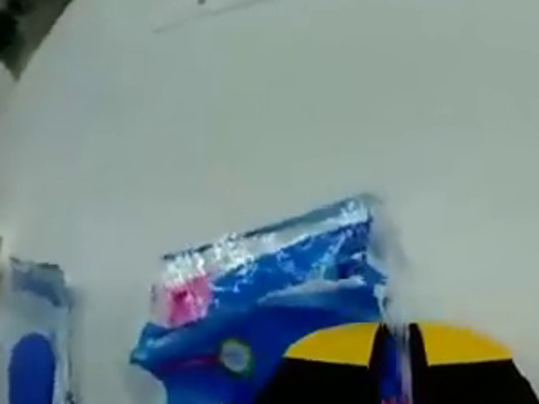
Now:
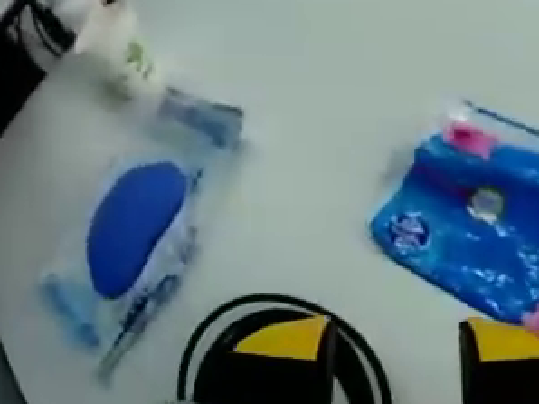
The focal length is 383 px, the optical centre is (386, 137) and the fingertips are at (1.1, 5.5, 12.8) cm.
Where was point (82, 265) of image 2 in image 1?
out of view
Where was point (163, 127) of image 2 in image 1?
[19, 300]
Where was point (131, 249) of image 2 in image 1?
out of view
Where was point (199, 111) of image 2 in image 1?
[34, 274]
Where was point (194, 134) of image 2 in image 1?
[38, 300]
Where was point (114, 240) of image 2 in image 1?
out of view
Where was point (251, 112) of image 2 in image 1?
[75, 257]
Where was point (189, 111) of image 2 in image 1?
[27, 277]
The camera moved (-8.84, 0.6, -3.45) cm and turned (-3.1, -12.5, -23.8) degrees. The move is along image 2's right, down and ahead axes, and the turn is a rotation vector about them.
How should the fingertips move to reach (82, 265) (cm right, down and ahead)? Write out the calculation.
In image 1: out of view, so can't triangulate
Depth by eye ≈ 21.3 cm
Right of the camera ≈ -23.4 cm
Down from the camera ≈ 9.8 cm
From the fingertips = (right, down, depth) - fingertips = (-23.4, 9.8, 21.3) - (1.1, 5.5, 12.8) = (-24.5, 4.3, 8.5) cm
Between the fingers? no
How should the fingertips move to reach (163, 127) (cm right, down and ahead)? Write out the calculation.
In image 1: (19, 300)
Lens distortion: too large to triangulate
Depth by eye ≈ 27.6 cm
Right of the camera ≈ -18.2 cm
Down from the camera ≈ -0.8 cm
From the fingertips = (right, down, depth) - fingertips = (-18.2, -0.8, 27.6) - (1.1, 5.5, 12.8) = (-19.3, -6.3, 14.8) cm
Between the fingers? no
